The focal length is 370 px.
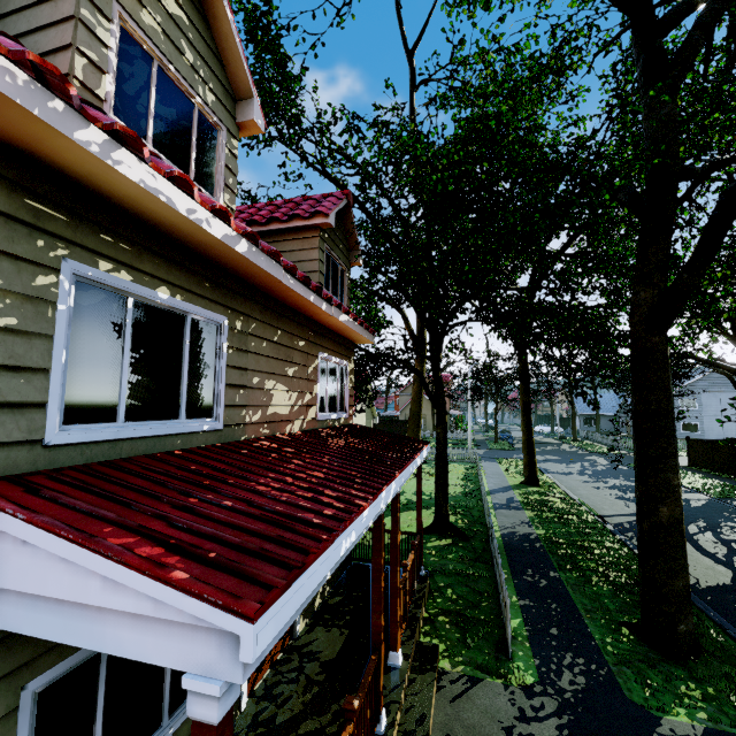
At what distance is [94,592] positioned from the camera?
183cm

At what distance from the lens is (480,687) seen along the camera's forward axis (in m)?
5.85

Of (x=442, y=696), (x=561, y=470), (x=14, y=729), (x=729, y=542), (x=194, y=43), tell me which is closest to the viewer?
(x=14, y=729)

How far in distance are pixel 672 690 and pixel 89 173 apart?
33.1 ft

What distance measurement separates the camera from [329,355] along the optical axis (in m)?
8.17

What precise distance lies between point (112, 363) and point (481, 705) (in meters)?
6.81

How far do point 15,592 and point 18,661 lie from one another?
988 millimetres

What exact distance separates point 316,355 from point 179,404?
147 inches

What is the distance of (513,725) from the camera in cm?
518

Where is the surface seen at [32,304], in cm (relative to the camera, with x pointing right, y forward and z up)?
(-236, 259, 45)

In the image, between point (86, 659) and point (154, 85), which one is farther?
point (154, 85)

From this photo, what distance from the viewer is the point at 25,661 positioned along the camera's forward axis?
2.50 meters

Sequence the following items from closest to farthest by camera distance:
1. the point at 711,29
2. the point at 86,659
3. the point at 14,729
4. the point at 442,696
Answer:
the point at 14,729, the point at 86,659, the point at 442,696, the point at 711,29

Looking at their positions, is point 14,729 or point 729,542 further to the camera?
point 729,542

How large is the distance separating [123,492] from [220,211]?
296 centimetres

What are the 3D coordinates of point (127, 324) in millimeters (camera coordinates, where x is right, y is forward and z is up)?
(-2184, 3336, 391)

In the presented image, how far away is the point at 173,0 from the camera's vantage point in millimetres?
3898

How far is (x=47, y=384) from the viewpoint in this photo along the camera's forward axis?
267cm

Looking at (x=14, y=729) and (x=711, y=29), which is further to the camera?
(x=711, y=29)

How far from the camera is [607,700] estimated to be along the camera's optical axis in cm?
566

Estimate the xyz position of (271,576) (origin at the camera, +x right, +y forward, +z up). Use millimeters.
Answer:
(-494, 1894, -1074)

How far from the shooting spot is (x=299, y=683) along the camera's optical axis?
5.32 metres

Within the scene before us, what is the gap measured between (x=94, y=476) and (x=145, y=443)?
2.49ft
